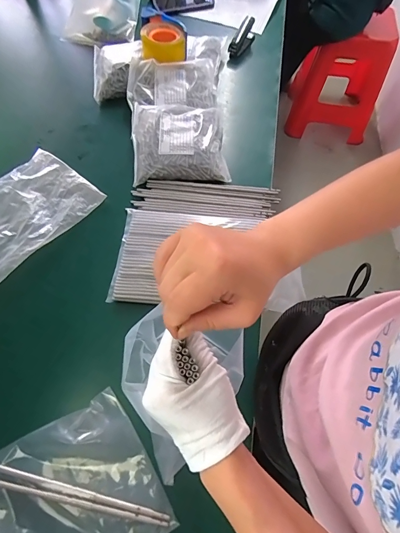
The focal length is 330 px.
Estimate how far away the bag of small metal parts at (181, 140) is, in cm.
68.7
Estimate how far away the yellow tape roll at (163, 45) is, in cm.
76.3
